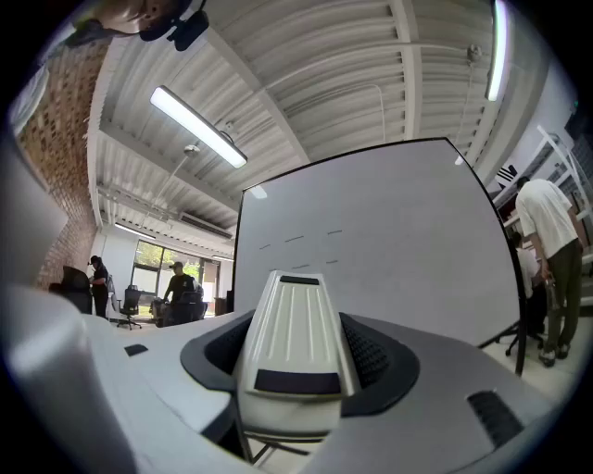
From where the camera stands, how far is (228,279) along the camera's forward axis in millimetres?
4090

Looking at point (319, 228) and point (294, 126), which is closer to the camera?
point (319, 228)

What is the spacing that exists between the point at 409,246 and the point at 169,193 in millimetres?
3524

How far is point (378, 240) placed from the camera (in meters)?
0.427

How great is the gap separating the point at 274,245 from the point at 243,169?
205.9 cm

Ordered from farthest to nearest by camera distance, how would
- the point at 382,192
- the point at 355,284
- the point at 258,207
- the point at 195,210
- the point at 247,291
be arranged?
the point at 195,210
the point at 258,207
the point at 247,291
the point at 382,192
the point at 355,284

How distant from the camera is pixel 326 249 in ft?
1.594

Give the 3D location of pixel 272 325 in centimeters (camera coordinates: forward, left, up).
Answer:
(7.6, 1.5, -5.3)

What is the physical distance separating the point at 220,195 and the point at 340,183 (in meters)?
2.590

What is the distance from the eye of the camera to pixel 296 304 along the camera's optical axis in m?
0.092

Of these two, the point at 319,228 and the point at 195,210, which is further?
the point at 195,210

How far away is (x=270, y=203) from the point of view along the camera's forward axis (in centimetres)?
67.7

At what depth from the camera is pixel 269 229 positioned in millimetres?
619

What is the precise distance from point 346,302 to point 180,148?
2554 millimetres

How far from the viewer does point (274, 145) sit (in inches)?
69.13

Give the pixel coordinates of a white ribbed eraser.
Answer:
[296, 347]

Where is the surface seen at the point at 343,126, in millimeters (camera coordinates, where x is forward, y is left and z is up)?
(1530, -621, 1494)

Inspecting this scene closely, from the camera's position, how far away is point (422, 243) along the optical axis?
36.4 cm
